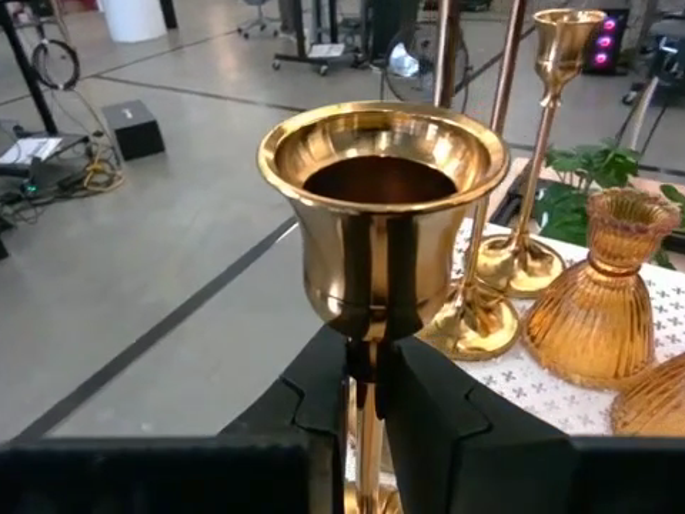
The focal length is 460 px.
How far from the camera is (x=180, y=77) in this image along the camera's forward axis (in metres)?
4.21

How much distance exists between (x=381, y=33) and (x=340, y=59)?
46.8cm

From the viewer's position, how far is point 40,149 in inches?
108.45

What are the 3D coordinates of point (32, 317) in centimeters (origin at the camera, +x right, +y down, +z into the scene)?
(-122.7, 23.9, 175.5)

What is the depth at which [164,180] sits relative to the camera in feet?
8.77

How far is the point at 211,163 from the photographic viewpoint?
9.246 ft

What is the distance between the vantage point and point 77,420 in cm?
137.5

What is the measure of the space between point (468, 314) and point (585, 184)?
0.31 meters

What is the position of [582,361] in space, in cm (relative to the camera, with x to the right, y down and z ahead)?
(12.5, 5.5, 24.5)

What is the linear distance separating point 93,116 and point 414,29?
2425mm

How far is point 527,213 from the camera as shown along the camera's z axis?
29.9 cm

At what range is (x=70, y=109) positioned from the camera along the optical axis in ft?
11.11

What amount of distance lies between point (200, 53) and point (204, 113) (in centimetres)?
181.3

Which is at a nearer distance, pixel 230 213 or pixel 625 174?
pixel 625 174

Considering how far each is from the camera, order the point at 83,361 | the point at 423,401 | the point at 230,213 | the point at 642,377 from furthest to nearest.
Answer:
the point at 230,213 → the point at 83,361 → the point at 642,377 → the point at 423,401

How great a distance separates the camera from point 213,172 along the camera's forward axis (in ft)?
8.95

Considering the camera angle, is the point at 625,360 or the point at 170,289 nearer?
the point at 625,360

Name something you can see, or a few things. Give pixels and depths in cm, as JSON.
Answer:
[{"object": "cup", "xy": [383, 214], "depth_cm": 6.9}]
